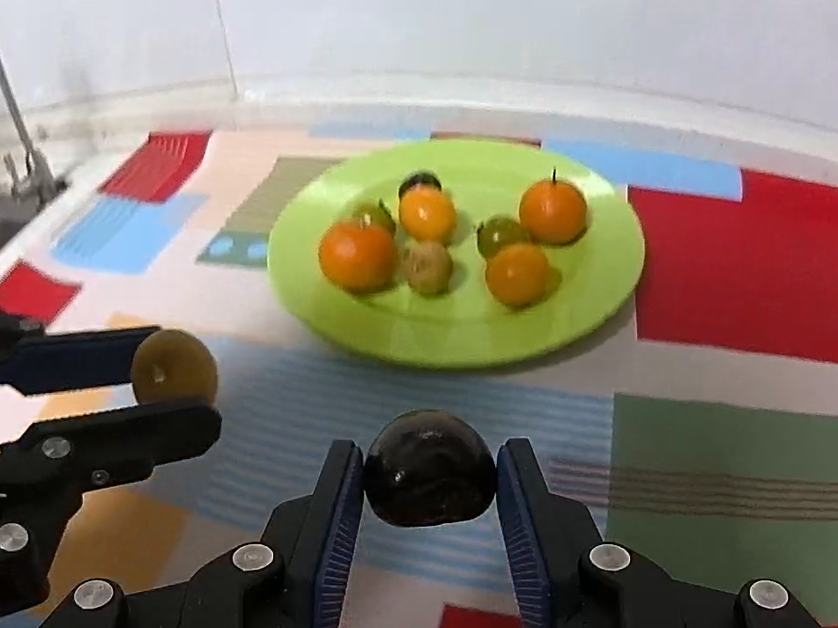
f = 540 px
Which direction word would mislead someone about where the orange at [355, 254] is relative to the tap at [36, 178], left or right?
left
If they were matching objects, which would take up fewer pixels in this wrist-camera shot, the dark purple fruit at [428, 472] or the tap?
the tap
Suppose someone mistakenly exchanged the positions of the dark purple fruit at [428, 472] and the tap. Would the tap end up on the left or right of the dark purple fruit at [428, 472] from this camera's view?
right
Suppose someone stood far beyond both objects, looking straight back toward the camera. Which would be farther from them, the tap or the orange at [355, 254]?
the orange
